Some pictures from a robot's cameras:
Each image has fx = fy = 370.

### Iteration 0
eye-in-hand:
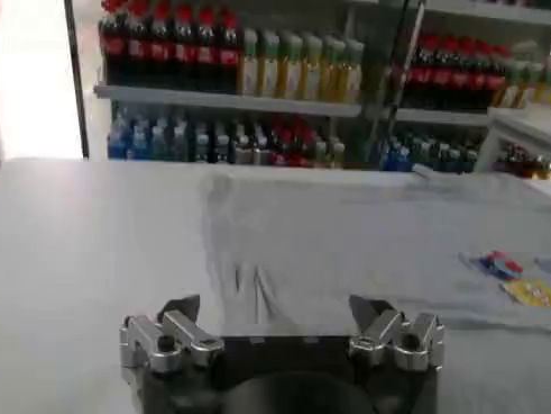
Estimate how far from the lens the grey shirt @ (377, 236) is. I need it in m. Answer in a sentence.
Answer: The grey shirt @ (377, 236) sits about 0.4 metres away.

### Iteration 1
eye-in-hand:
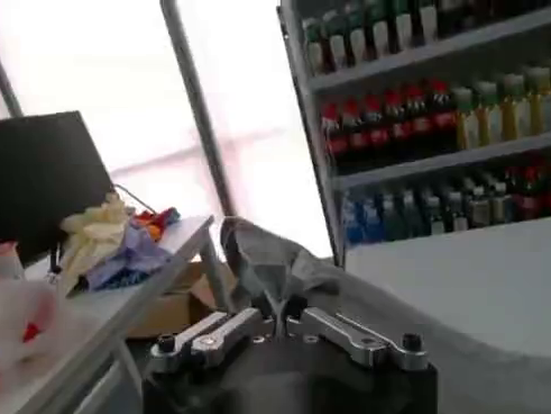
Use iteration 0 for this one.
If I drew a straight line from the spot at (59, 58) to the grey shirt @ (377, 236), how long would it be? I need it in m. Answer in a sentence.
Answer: They're about 1.8 metres apart.

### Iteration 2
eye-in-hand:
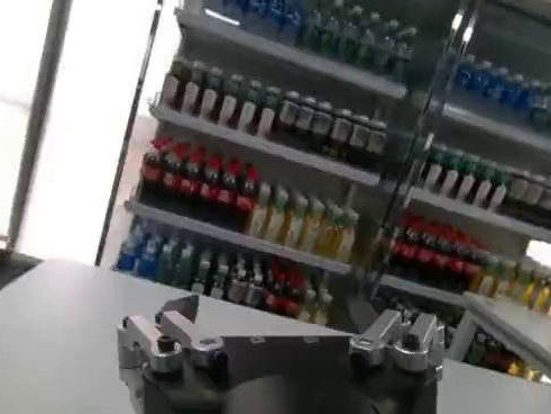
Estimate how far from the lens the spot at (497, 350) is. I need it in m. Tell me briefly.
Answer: 1.6 metres.
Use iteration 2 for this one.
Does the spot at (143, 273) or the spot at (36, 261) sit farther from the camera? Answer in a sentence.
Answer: It would be the spot at (36, 261).
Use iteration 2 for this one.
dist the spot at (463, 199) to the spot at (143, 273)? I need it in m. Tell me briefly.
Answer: Roughly 1.3 metres.
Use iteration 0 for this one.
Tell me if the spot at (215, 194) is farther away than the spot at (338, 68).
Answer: nope
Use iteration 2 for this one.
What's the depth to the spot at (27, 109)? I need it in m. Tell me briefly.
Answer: Close to 1.8 metres.
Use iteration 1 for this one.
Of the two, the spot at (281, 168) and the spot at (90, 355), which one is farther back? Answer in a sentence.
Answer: That would be the spot at (281, 168).
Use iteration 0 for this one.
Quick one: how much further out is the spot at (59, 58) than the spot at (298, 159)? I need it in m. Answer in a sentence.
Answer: My estimate is 0.3 metres.
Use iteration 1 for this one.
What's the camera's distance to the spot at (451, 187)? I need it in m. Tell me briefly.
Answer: Roughly 1.4 metres.
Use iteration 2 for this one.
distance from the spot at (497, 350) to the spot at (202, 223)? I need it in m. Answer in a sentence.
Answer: They're about 1.4 metres apart.
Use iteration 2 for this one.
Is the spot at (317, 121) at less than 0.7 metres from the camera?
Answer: nope
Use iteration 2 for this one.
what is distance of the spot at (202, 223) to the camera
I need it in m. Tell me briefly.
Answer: About 1.3 metres.
